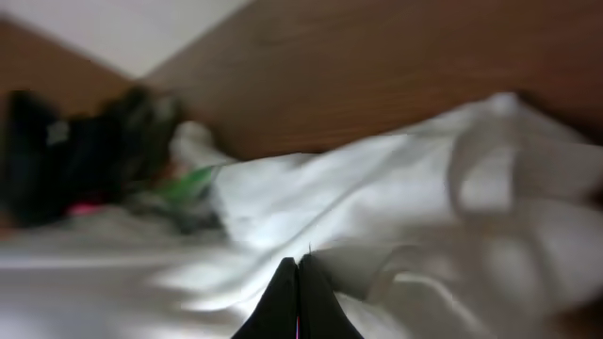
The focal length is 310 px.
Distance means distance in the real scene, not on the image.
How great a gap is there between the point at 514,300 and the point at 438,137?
8.7 cm

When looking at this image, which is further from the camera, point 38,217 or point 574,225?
point 38,217

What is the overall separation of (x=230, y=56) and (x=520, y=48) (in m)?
0.39

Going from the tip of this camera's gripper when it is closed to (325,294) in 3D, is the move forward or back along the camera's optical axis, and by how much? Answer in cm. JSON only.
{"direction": "back", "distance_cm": 2.6}

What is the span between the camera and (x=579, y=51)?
14.6 cm

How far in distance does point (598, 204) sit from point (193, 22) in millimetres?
650

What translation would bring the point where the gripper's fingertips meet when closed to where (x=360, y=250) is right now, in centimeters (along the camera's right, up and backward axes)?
(3.6, -1.3, -8.2)

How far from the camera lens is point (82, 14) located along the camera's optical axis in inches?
26.87

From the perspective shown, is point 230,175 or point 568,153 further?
point 230,175

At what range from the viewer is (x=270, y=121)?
0.32 meters

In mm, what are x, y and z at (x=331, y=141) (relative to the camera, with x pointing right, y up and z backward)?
(26, 21, -246)

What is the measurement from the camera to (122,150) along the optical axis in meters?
0.48

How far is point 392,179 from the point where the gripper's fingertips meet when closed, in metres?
0.10

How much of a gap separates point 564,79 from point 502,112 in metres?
0.03

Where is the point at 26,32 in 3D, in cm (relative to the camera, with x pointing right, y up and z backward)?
(-72.6, 36.3, -81.1)

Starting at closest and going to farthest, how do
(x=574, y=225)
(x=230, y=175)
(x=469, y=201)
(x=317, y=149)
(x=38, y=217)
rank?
1. (x=574, y=225)
2. (x=469, y=201)
3. (x=317, y=149)
4. (x=230, y=175)
5. (x=38, y=217)

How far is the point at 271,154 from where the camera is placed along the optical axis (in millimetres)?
299

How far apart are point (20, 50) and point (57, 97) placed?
0.450 feet

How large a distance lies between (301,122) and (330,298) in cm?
22.7

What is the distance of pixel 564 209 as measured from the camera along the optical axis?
13.3 cm

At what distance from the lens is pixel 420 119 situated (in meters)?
0.20

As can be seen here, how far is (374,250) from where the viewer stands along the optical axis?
0.17m

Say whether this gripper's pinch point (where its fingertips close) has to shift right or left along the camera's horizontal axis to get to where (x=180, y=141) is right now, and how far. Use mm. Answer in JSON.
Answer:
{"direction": "left", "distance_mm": 150}

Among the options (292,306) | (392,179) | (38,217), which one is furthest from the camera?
(38,217)

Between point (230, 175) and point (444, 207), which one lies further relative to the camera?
point (230, 175)

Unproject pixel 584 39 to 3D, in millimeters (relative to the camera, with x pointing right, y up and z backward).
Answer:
(138, 62, -147)

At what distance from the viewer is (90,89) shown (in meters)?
0.91
